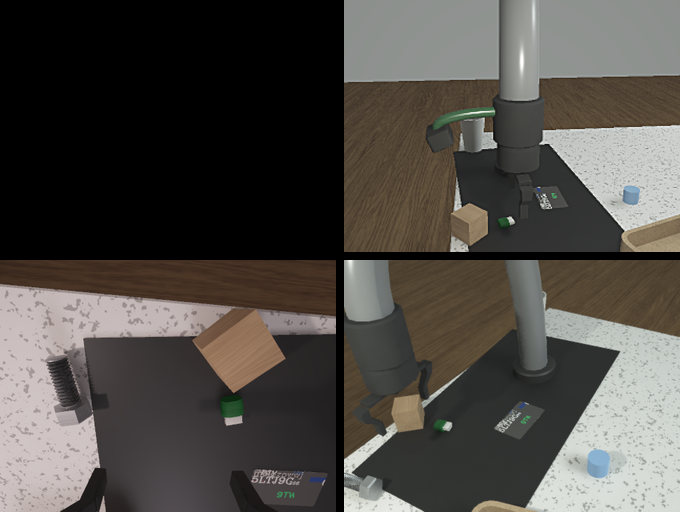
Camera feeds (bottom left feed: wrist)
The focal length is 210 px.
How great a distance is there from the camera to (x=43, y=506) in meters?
0.265

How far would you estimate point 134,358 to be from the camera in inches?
7.85

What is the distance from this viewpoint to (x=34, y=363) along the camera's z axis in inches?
7.77

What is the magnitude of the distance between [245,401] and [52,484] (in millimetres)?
251

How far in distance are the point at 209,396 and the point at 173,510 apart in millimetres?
165

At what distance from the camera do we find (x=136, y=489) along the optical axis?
25.9 cm

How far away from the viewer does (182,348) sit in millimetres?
199

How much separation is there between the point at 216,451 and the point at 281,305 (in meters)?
0.751

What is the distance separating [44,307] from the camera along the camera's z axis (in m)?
0.180

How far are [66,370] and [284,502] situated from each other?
0.300 metres

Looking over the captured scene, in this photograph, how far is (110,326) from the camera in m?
0.190

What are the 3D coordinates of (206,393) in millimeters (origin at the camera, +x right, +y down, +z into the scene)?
(39, 7, 217)

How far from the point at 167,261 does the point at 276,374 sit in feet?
2.171

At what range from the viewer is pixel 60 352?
19.5 cm

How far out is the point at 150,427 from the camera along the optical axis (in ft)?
0.747

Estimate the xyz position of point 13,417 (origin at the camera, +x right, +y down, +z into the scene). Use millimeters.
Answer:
(-170, 34, 216)

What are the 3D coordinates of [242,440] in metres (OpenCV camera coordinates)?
(0.081, 0.060, 0.240)

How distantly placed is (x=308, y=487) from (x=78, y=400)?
287 millimetres
